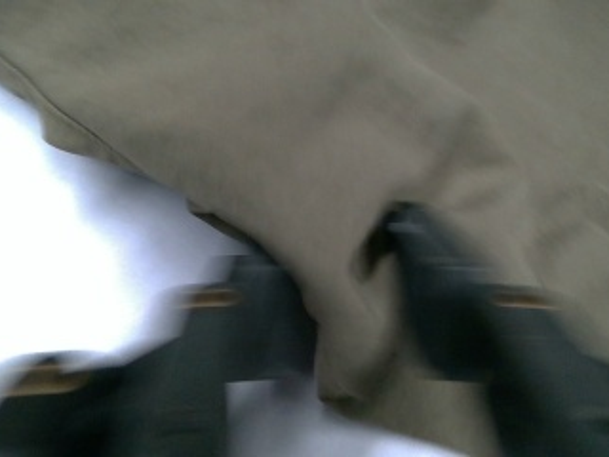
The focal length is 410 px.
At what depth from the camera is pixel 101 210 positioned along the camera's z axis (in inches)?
4.70

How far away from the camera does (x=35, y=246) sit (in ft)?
0.37

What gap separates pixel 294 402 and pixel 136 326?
4.1 centimetres

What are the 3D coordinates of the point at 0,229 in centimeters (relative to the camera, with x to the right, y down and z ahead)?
(-8.3, 0.0, 11.4)

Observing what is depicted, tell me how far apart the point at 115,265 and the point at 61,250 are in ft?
0.05

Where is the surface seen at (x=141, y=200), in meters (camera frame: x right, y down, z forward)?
(-0.043, -0.007, 0.110)

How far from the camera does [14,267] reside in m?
0.11

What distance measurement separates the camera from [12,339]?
93 mm

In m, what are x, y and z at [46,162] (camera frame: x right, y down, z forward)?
(-0.067, -0.017, 0.108)

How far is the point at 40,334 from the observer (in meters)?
0.09

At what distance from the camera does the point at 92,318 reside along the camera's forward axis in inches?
4.05

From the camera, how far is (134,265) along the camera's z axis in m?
0.12

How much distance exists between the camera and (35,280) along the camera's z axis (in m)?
0.11

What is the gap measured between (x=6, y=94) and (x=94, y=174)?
0.123 feet

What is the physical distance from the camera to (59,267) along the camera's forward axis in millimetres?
113

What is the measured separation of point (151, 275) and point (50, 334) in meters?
0.03
